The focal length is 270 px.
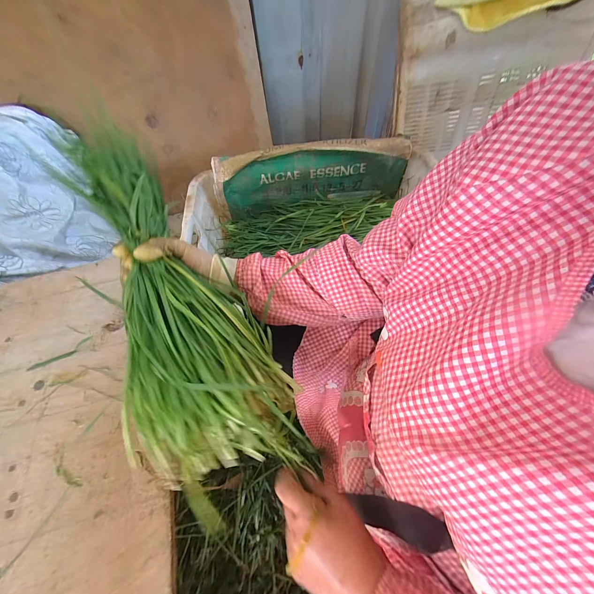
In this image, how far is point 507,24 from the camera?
50.9 cm

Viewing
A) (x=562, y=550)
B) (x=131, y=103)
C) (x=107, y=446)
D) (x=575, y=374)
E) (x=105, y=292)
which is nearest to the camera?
(x=562, y=550)

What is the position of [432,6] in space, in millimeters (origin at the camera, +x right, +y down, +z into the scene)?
(300, -641, 591)

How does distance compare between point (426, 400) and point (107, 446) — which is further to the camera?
point (107, 446)

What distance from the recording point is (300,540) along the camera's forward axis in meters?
0.231

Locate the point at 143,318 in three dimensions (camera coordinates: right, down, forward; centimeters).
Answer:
(-16.4, 2.3, 28.7)

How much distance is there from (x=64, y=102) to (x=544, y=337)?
1.254 m

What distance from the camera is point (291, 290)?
1.168 ft

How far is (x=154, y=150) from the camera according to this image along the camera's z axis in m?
1.008

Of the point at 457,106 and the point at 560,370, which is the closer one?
the point at 560,370

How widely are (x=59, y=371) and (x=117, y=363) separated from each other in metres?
0.098

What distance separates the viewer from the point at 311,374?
15.92 inches

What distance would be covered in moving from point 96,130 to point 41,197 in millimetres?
310

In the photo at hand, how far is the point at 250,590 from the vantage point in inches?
22.10

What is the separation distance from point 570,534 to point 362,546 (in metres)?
0.165

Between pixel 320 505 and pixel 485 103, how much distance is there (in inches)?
34.04

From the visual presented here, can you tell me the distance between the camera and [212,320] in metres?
0.300

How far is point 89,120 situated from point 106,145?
0.083 meters

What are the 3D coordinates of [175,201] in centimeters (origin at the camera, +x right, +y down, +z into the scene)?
(-52.7, -41.3, 115.9)

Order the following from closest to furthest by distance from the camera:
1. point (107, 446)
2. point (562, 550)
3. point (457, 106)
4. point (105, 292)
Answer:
point (562, 550)
point (107, 446)
point (105, 292)
point (457, 106)

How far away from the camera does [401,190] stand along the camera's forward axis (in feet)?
2.701

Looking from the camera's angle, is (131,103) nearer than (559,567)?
No

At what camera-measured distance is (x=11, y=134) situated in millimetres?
746
